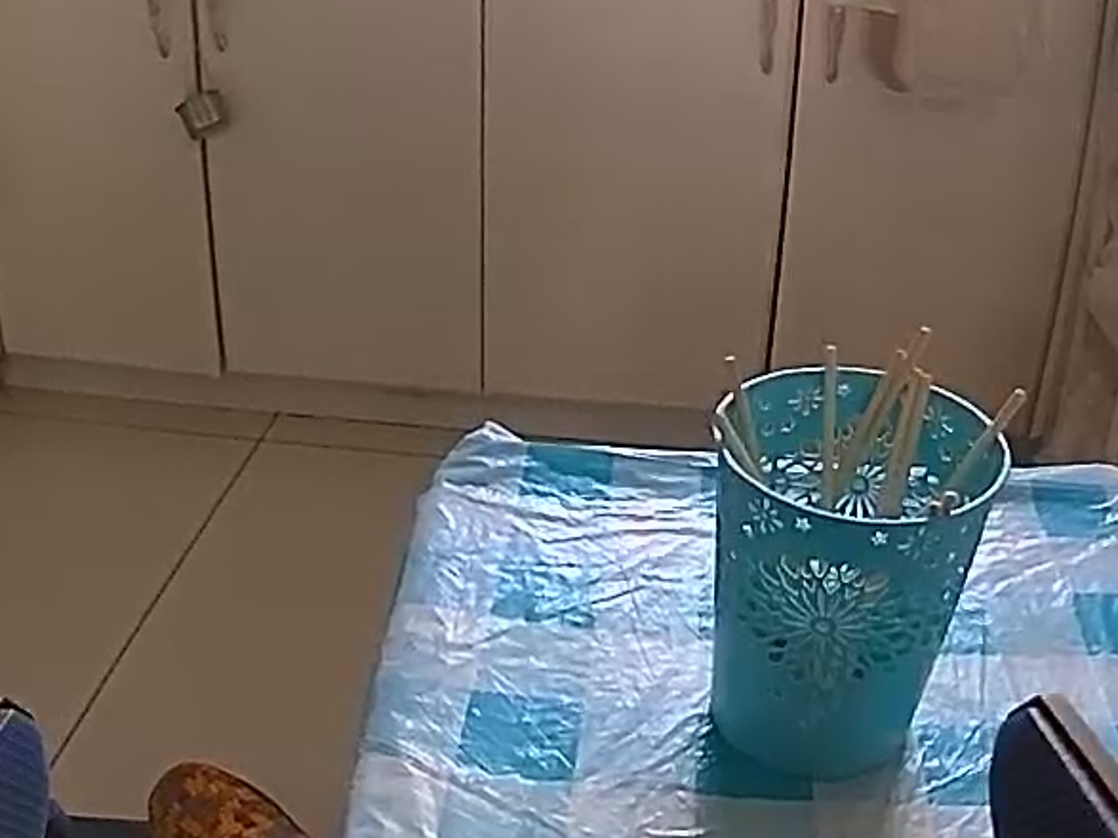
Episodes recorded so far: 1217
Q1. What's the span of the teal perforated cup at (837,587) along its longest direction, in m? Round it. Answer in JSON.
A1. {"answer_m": 0.20}

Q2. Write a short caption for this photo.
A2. A container of thin sticks stands on a checkered plastic cover in front of pale cabinets.

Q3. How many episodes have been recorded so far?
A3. 1217 episodes

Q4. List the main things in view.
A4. A perforated container, thin wooden-looking sticks, a checkered plastic cover, cabinet doors with handles, a padlock and a tiled floor.

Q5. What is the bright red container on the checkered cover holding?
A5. It's teal, not red, and holds thin sticks.

